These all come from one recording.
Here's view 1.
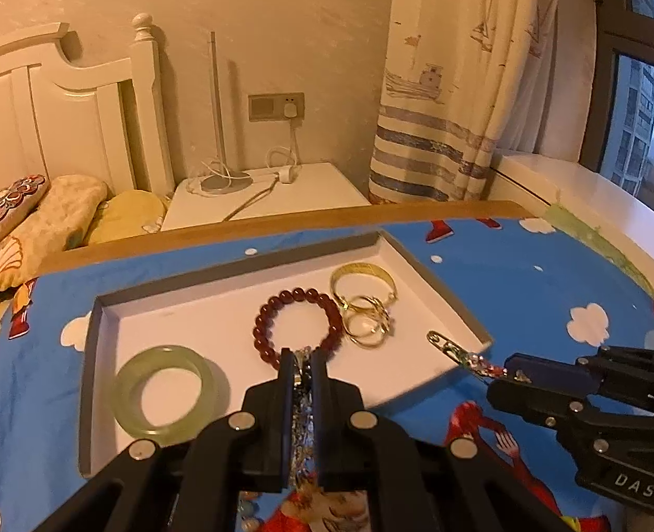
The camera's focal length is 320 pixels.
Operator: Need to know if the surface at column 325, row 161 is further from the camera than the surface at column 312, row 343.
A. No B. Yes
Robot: B
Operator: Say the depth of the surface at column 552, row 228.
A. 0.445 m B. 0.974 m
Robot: A
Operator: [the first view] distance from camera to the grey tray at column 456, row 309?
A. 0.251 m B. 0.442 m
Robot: A
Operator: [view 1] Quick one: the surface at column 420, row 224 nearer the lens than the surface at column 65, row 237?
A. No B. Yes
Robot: B
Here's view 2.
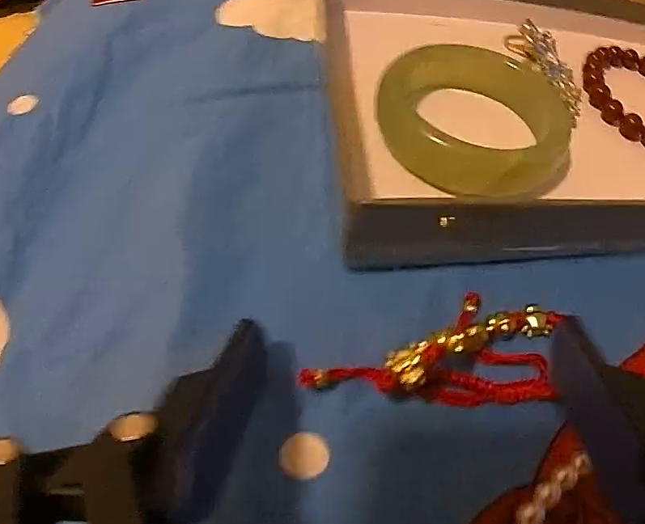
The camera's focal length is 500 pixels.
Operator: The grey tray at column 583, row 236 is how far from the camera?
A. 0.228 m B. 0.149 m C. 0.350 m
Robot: B
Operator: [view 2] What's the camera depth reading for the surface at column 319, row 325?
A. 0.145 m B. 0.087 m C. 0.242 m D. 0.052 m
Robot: A
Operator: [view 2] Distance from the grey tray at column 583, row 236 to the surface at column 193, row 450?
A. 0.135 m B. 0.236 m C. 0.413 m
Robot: A
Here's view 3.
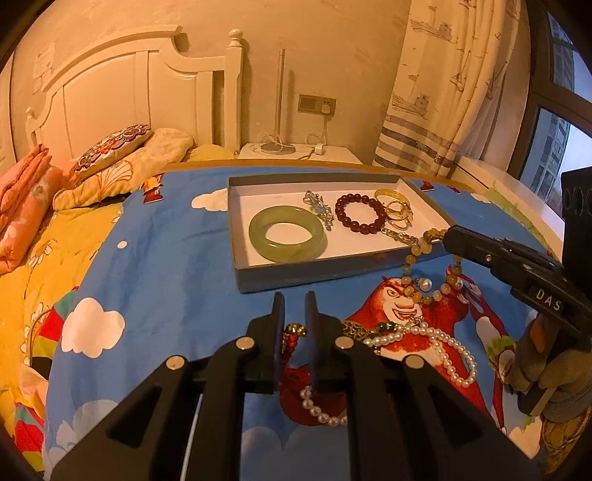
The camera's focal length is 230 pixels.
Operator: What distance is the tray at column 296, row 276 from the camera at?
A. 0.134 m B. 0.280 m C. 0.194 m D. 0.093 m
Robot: C
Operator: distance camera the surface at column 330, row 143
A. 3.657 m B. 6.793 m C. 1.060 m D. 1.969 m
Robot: C
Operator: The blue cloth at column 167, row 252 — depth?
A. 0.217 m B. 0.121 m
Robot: A
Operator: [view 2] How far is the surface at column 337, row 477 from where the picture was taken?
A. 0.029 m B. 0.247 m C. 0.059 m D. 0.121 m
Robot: D
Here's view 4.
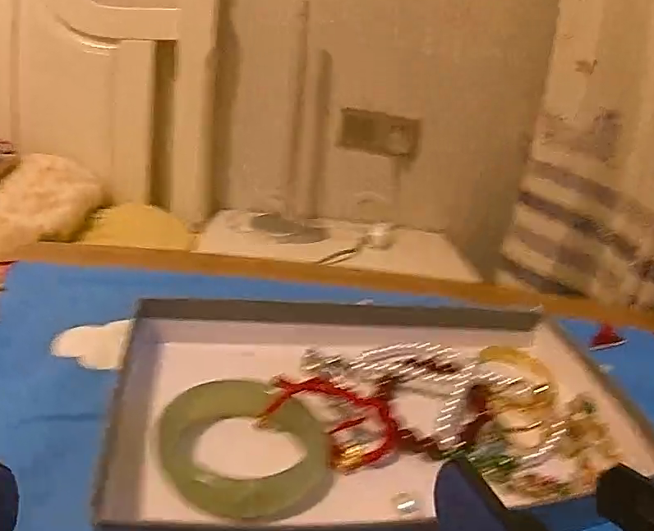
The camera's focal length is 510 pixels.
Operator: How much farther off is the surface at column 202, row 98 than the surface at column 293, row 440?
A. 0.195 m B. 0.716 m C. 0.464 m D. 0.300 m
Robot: B
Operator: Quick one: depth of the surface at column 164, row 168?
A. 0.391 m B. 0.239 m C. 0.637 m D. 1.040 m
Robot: D
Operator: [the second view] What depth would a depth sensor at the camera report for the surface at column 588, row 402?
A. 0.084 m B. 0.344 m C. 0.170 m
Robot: A
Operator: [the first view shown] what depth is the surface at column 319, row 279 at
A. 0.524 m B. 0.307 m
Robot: B
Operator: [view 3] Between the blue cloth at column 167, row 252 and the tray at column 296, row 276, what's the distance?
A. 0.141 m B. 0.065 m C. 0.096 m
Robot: A
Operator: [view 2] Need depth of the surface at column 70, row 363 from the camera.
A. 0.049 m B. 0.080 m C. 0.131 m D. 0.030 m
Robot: C
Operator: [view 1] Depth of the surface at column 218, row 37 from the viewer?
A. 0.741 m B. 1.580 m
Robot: A
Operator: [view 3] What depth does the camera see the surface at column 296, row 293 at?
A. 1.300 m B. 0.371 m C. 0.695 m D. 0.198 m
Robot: D
